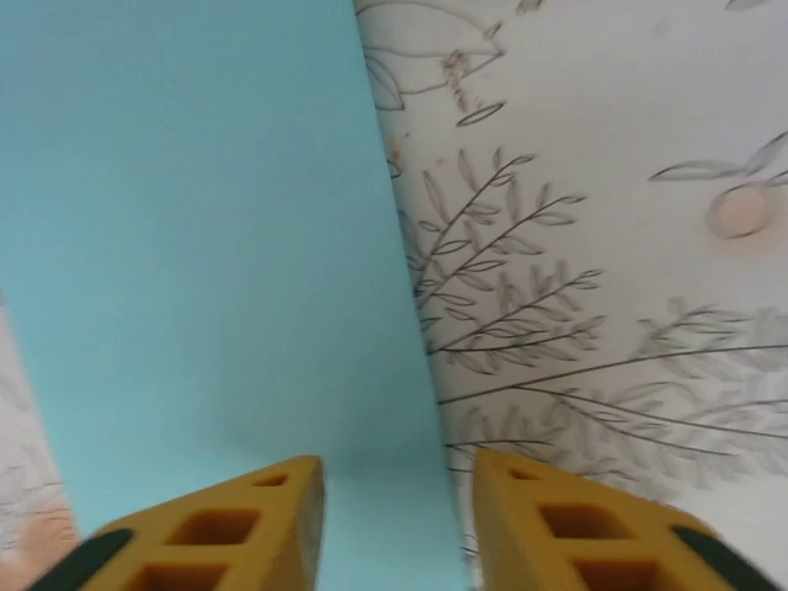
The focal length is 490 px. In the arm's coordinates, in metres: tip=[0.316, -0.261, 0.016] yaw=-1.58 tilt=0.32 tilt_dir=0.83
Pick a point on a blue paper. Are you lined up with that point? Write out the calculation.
Blue paper: pixel (203, 277)
Going straight down, the gripper lands at: (406, 456)
Offset right in the picture ≈ -0.042 m
Offset up in the picture ≈ 0.037 m
Picture right, in the arm's axes = (cos(yaw), sin(yaw)) = (cos(-1.58), sin(-1.58)) = (-0.009, -1.000)
Picture up, in the arm's axes = (-sin(yaw), cos(yaw)) = (1.000, -0.009)
Move = offset right × picture right + offset up × picture up = -0.042 × (-0.009, -1.000) + 0.037 × (1.000, -0.009) = (0.037, 0.042) m
New position = tip + move = (0.316, -0.261) + (0.037, 0.042) = (0.353, -0.219) m
Distance to move = √(0.037² + 0.042²) = 0.056 m
Lined up (within 0.02 m)? 0.056 ≥ 0.02, so no
